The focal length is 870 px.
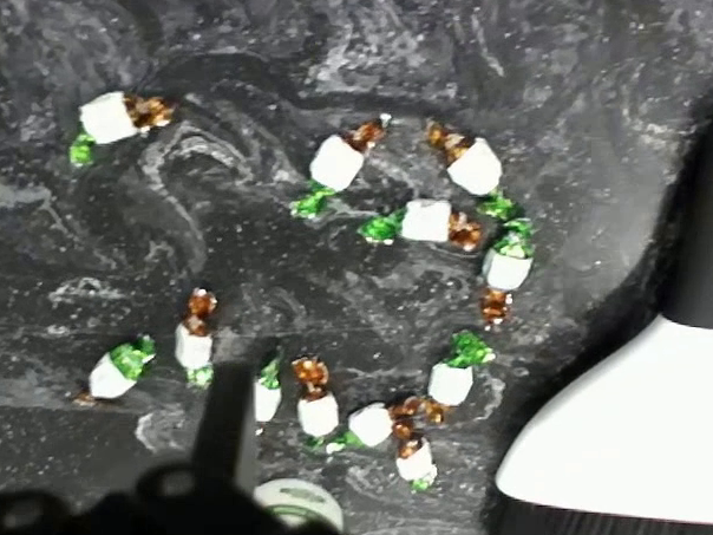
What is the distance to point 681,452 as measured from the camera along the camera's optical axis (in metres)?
0.451

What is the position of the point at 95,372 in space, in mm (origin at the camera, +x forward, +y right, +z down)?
(462, -142, 57)

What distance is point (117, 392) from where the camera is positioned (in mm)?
466

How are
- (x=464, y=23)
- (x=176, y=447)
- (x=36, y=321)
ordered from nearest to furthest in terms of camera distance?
(x=464, y=23), (x=36, y=321), (x=176, y=447)

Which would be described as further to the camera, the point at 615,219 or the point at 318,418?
the point at 318,418

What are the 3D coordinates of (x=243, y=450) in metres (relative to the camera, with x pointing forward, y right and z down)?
(0.129, -0.017, 0.028)

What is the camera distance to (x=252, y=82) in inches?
15.58

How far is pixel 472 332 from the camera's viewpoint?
454 millimetres

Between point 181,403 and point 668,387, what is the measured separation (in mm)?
260

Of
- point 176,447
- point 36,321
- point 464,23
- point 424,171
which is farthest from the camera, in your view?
point 176,447

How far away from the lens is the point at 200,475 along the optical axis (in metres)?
0.116

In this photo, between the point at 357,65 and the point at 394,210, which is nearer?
the point at 357,65

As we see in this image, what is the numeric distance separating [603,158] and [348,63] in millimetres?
126

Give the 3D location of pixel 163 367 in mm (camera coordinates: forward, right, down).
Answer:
(474, -107, 56)

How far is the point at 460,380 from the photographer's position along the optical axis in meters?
0.455

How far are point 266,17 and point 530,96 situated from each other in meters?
0.123

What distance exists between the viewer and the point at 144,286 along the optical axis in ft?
1.474

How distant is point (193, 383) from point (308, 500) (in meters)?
0.096

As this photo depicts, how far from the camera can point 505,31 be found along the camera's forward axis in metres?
0.382

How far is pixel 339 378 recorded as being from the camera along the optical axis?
0.473 m

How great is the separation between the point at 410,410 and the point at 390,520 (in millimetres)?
86

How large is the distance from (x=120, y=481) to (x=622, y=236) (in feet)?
1.048

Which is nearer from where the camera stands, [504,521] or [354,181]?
[354,181]
